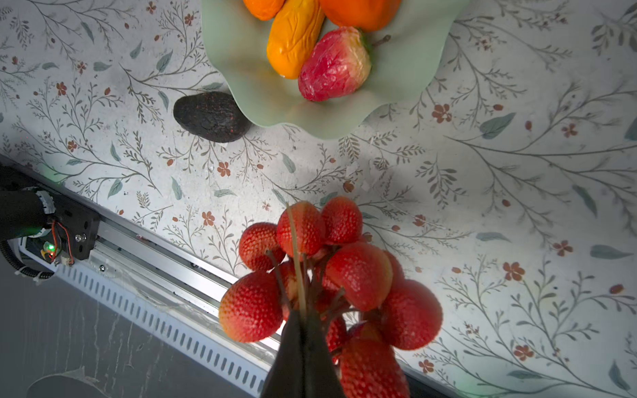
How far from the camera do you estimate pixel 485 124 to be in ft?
0.77

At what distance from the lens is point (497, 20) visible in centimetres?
22.5

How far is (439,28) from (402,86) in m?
0.04

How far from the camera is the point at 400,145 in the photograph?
0.25m

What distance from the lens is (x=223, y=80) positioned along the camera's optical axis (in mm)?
270

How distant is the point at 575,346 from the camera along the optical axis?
0.24m

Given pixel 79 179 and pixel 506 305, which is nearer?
pixel 506 305

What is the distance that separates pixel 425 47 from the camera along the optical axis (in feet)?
0.60

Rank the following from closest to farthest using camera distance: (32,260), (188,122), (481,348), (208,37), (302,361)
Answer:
1. (302,361)
2. (208,37)
3. (188,122)
4. (481,348)
5. (32,260)

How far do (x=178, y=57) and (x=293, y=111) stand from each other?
18.7cm

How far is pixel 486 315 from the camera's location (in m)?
0.25

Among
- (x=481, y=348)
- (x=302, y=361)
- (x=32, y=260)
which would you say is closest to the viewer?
(x=302, y=361)

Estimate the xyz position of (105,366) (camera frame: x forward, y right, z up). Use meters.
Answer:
(0.333, -0.321, -0.235)

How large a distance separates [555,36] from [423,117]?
12.6 centimetres

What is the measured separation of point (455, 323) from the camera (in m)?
0.26

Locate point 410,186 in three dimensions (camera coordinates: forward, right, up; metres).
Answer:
(0.250, 0.096, 0.013)

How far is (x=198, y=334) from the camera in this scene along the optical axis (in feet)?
1.00

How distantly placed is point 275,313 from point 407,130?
0.679 ft

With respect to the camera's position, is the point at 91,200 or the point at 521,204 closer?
the point at 521,204

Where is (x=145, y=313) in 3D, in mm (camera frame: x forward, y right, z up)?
(314, -244, -151)

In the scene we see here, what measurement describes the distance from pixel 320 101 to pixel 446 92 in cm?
12.8

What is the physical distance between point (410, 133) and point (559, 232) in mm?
162

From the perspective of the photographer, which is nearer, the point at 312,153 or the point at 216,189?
the point at 312,153
